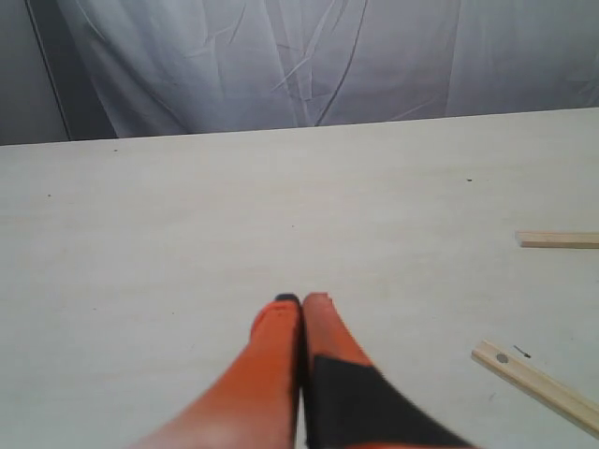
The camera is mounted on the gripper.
wrist camera vertical offset from the tool axis to the pale wooden stick located at 571,404
Measure in m. Just the number. Use signs: + is down.
0.150
The pale wooden stick located at 571,404 — how far ahead of the fingertips along the approach axis? Measure in m. Just the number.
0.130
Find the left/right offset of the pale wooden stick located at 571,404 relative to the tips of the gripper. Measure in m. Just the number. Use signs: + is right.
0.171
